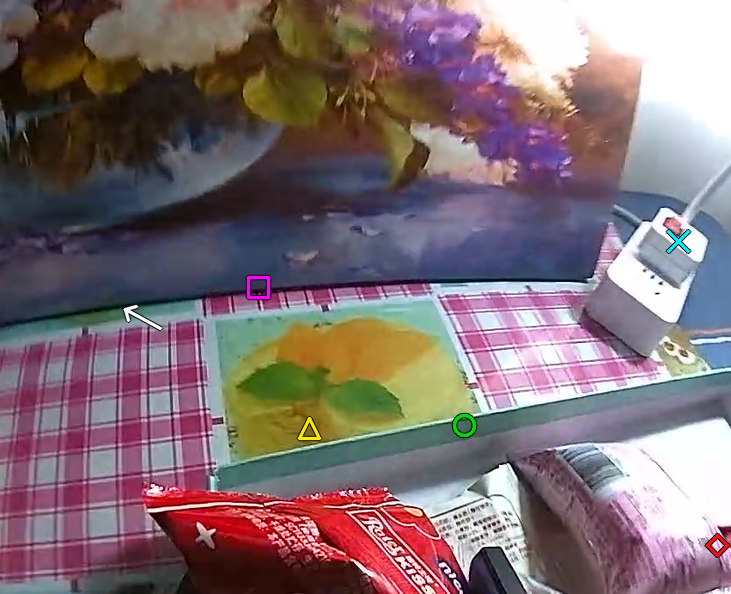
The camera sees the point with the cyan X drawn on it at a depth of 0.28m.
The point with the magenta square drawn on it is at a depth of 0.27m.
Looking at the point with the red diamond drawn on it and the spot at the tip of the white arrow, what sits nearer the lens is the point with the red diamond drawn on it.
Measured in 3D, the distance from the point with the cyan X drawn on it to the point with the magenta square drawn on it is 0.25m.
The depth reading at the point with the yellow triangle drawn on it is 0.22m.
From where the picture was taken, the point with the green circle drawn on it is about 0.20m away.
